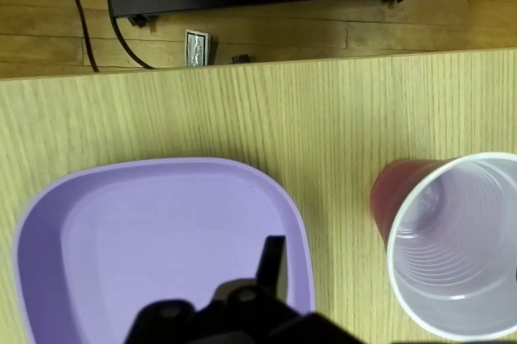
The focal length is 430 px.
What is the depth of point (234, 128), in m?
0.292
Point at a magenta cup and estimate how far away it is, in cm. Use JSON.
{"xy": [456, 206], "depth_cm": 29.2}
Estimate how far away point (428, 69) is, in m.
0.297
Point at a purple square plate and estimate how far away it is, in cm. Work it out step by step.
Pixel: (141, 231)
Endpoints: (24, 319), (288, 197)
Size in pixels = sqrt((288 - 24)^2 + (319 - 197)^2) = 291 px
Real size: about 18.5 cm
Distance = focal length * real size / size in pixels = 430 * 18.5 / 291 = 27.3 cm
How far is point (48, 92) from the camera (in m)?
0.275
